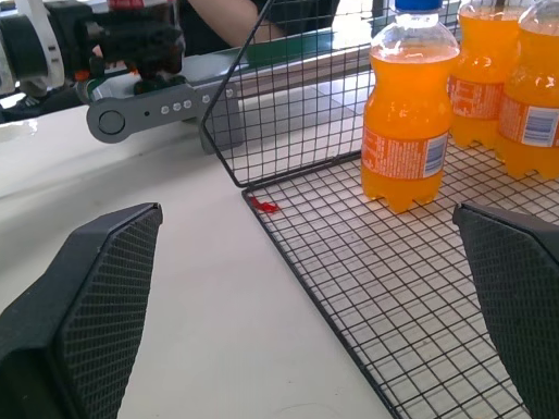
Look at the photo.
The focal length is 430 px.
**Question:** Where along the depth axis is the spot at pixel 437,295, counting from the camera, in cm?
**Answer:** Approximately 27 centimeters.

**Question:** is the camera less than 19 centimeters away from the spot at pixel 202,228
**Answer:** No

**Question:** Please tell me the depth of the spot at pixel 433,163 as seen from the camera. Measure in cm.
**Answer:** Roughly 31 centimeters from the viewpoint.

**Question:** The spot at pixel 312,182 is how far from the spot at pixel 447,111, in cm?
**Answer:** I'd say 13 centimeters.

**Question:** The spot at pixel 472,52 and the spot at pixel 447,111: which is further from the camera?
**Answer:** The spot at pixel 472,52 lies farther out.

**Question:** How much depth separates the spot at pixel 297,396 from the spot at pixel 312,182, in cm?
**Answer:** Roughly 16 centimeters.

